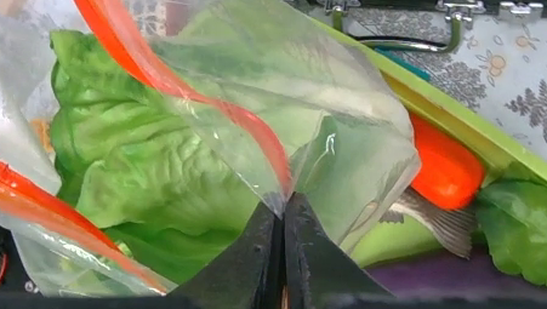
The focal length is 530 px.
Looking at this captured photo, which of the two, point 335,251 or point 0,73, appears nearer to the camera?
point 335,251

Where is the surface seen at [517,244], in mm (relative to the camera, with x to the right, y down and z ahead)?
(156, 57, 332)

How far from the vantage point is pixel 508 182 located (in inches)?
13.26

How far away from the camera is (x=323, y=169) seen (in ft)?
0.514

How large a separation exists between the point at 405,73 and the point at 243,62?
0.656ft

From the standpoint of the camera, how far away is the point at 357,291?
80 millimetres

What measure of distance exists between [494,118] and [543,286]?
13.2 cm

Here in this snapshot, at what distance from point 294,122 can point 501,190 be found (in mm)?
235

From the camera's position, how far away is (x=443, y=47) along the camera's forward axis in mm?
411

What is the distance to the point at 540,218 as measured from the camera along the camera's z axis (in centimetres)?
32.9

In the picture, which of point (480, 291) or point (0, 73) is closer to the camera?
point (0, 73)

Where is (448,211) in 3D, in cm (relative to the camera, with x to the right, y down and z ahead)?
(12.4, 4.1, 37.1)

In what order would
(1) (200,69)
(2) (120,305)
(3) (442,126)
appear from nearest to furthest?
1. (2) (120,305)
2. (1) (200,69)
3. (3) (442,126)

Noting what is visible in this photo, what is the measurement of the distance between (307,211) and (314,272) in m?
0.037

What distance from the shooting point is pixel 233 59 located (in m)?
0.166

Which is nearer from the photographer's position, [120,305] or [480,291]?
[120,305]

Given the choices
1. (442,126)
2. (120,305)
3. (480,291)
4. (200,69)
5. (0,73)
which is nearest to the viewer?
(120,305)

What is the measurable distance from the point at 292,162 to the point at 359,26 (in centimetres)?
32.2

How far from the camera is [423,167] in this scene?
357mm

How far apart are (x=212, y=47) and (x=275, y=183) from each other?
0.054 metres

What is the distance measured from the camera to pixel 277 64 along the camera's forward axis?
0.167 meters

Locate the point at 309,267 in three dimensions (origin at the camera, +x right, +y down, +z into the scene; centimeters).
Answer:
(0.6, 1.9, 9.0)

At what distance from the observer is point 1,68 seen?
0.736 feet
